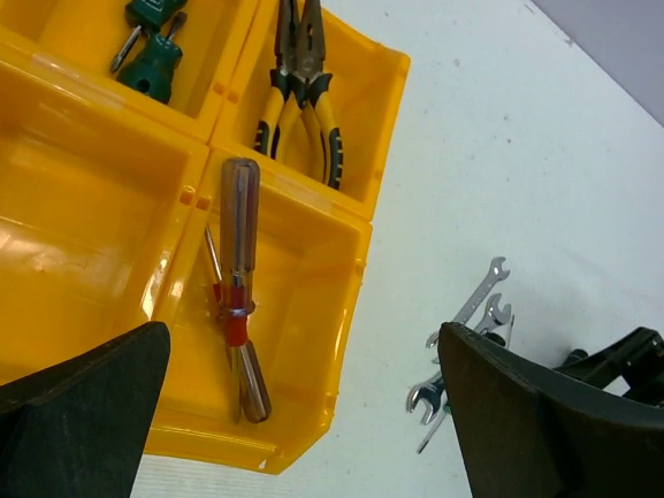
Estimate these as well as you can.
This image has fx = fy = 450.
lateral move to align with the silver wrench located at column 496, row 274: right: 7.7 in
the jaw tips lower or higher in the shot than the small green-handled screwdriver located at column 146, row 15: lower
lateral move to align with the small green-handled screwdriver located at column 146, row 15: left: 4.3 in
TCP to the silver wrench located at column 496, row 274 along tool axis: 8.9 in
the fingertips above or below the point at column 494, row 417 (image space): above
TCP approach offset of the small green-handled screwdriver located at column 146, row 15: 9.5 in
